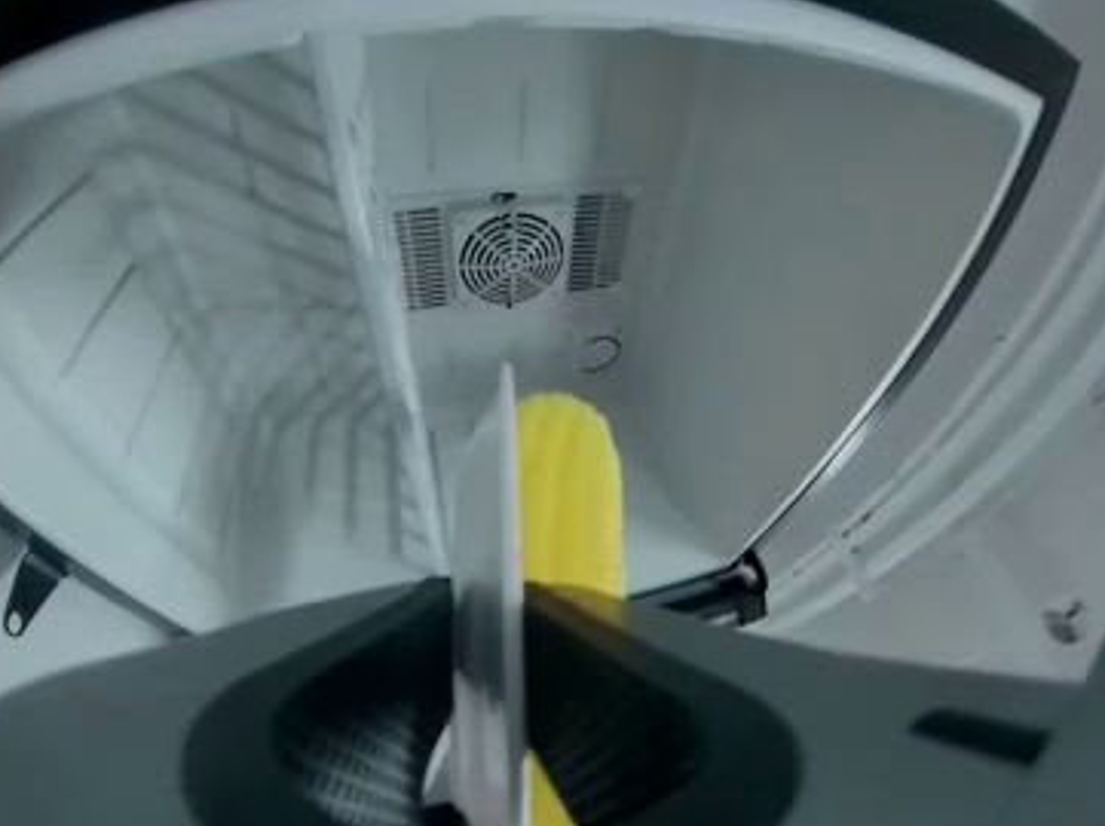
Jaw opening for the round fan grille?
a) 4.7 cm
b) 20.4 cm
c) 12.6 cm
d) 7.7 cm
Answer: d
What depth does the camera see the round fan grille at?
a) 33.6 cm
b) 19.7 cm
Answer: a
